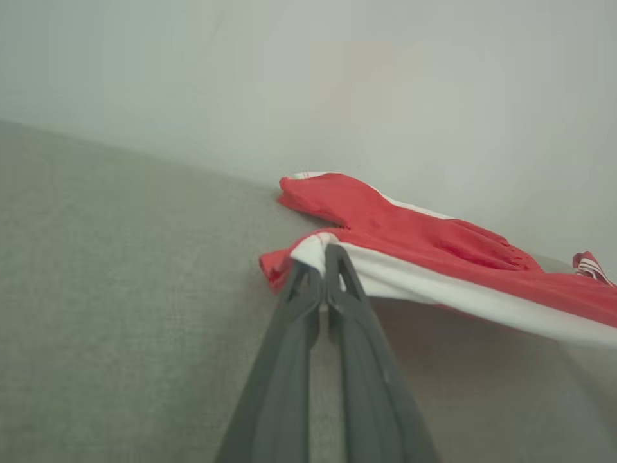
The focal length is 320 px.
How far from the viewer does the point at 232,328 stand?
19.4 centimetres

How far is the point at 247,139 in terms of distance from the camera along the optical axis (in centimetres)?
48.2

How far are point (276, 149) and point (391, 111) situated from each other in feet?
0.633

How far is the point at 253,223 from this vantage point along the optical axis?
12.02 inches

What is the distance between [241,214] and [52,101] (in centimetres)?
33.1

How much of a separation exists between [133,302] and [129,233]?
0.227ft

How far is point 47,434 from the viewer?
120 mm

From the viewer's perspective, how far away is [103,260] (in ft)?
0.658

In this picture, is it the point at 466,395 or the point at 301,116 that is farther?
the point at 301,116

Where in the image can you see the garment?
(445, 257)

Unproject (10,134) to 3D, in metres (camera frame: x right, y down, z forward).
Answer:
(-0.293, -0.096, 0.294)

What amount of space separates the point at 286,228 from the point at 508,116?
0.474 meters

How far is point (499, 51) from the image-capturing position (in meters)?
0.475

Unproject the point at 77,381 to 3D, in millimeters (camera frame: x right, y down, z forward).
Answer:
(-110, 71, 140)

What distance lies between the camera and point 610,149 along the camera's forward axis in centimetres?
61.2

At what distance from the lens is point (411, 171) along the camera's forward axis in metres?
0.565

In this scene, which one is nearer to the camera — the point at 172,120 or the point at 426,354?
the point at 426,354

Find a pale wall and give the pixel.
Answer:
(349, 78)

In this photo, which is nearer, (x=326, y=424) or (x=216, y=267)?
(x=326, y=424)
